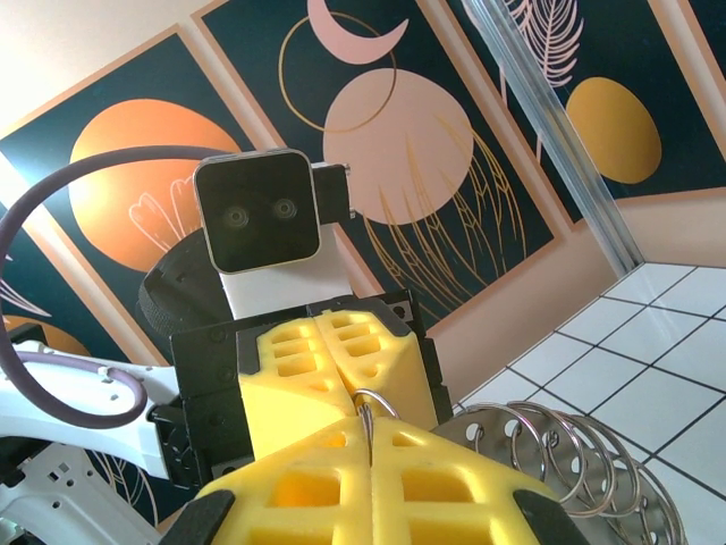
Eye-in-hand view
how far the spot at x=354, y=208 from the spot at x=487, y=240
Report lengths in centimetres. 23.8
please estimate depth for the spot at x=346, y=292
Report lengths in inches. 7.4
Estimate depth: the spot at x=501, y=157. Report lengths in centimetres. 76.9
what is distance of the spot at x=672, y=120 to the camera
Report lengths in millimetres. 583
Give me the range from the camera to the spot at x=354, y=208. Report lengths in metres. 0.737
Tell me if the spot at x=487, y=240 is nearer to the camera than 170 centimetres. Yes
